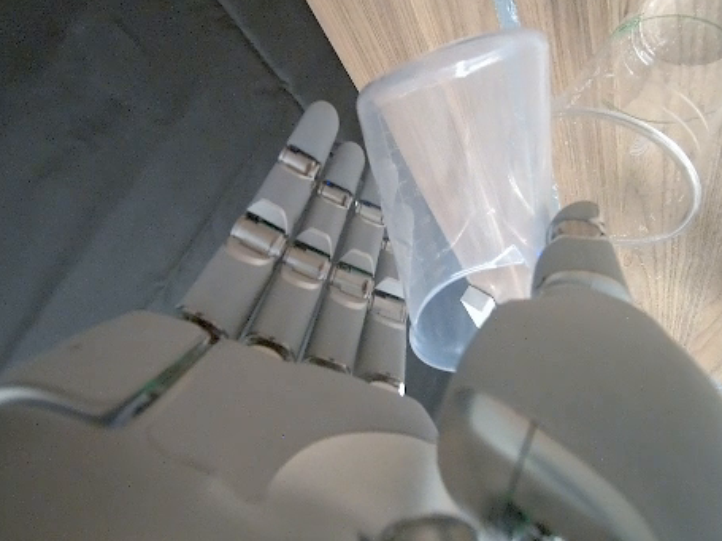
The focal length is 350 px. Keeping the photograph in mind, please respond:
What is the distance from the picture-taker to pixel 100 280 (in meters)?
0.417

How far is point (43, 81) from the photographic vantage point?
34.5 cm

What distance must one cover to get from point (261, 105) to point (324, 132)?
14.42 inches

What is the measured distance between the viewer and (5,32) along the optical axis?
32.3 cm

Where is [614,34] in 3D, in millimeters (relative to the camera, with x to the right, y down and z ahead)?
(175, -150, 245)

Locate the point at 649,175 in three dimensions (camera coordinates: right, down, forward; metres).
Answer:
(0.256, -0.078, 0.309)

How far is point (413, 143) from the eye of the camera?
0.102m

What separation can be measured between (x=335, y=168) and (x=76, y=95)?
372 millimetres

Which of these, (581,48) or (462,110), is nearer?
(462,110)

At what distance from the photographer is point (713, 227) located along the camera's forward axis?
0.306 m

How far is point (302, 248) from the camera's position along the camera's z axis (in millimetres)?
114

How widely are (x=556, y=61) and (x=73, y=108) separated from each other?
0.448 m

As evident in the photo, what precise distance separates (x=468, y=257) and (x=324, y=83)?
0.455m

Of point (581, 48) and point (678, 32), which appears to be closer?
point (678, 32)

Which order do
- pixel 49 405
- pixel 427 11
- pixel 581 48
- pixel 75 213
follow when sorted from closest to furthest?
1. pixel 49 405
2. pixel 581 48
3. pixel 427 11
4. pixel 75 213

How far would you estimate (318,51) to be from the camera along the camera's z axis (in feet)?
1.550

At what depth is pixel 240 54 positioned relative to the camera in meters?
0.425

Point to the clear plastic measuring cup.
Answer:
(465, 194)
